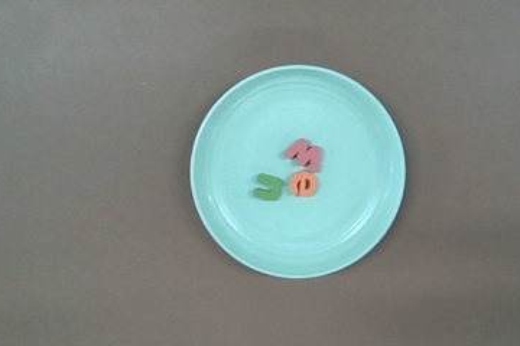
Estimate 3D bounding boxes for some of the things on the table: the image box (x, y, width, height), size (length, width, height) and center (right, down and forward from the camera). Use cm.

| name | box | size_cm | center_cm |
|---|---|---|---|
| turquoise plate | [191, 65, 215, 213] | [19.5, 19.4, 1.9] | [3.6, 0.2, 53.5] |

